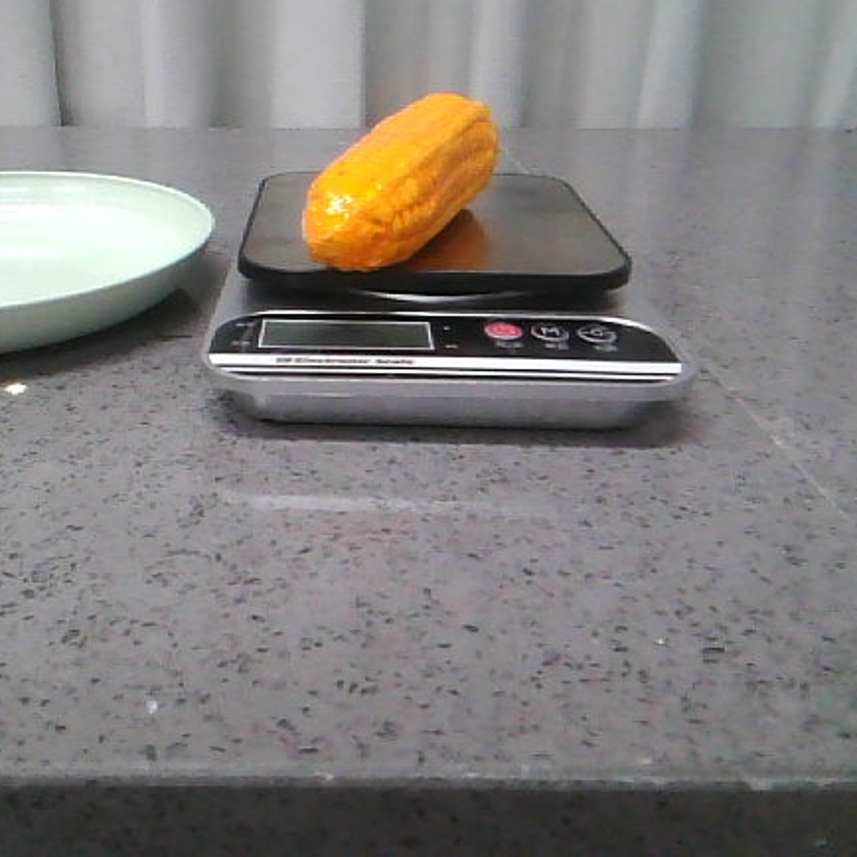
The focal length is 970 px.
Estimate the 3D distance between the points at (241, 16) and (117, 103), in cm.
12.6
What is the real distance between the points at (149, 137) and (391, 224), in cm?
51.3
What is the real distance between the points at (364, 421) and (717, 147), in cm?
67.8
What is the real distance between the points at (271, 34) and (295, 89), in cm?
4.8
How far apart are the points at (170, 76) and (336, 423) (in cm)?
53.2
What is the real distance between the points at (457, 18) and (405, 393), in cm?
59.1
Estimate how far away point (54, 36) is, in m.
0.79
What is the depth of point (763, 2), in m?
0.80
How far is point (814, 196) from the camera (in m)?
0.78
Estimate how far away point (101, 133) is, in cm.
81.2
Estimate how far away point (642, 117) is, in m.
0.76
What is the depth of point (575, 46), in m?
0.81
